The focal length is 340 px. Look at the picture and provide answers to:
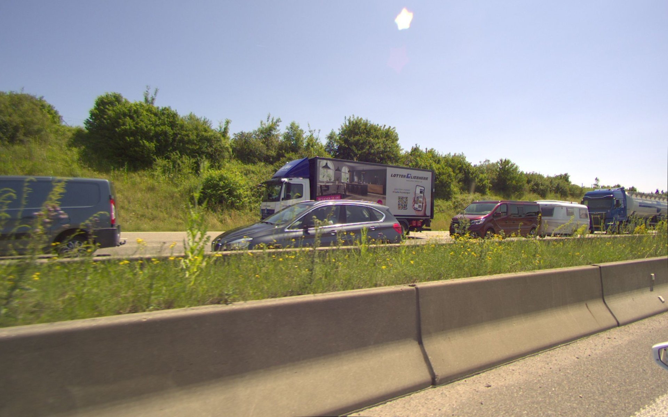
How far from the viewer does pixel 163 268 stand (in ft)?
11.0

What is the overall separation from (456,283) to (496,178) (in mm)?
51223

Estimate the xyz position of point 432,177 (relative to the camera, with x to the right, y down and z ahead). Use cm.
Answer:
(525, -178, 1882)

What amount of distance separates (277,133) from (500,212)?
970 inches

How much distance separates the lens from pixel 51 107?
3128 cm

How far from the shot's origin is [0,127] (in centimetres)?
2321

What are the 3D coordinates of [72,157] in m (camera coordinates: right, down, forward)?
(-18.81, -3.69, 24.39)

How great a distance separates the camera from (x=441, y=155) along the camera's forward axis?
46480 mm

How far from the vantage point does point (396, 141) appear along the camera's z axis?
38411mm

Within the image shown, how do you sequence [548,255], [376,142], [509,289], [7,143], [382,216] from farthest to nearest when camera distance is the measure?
[376,142] > [7,143] > [382,216] > [548,255] > [509,289]

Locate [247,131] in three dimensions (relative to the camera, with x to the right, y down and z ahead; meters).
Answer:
(-8.77, -7.48, 33.64)

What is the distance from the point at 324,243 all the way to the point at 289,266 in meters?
0.77

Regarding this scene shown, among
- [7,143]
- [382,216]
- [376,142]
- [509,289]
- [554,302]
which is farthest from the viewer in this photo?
[376,142]

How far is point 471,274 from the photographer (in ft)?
12.5

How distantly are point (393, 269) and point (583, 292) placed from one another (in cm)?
302

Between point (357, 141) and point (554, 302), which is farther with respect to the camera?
point (357, 141)

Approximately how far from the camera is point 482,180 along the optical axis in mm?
45433

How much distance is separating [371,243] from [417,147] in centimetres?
4164

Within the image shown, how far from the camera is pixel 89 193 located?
7.99 metres

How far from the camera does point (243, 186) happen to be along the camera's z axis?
26844mm

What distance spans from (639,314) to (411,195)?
13137 mm

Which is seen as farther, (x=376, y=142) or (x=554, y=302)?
(x=376, y=142)

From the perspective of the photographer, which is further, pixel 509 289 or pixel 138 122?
pixel 138 122
